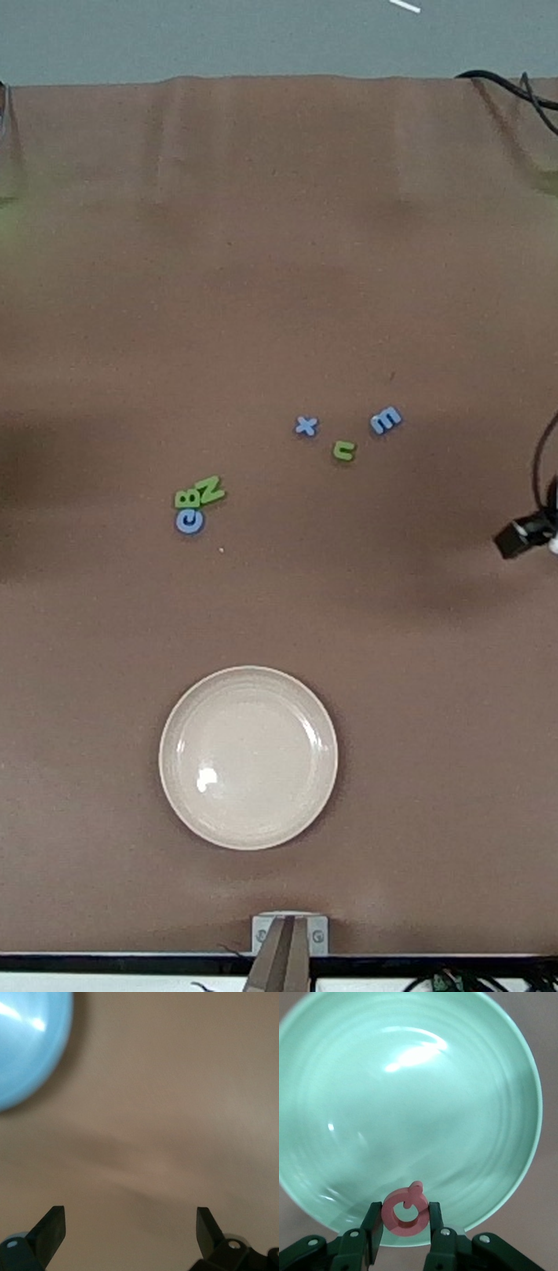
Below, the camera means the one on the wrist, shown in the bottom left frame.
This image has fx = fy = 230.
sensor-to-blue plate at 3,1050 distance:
20.3 cm.
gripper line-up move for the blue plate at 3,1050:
11.8 cm to the left and 13.5 cm up.
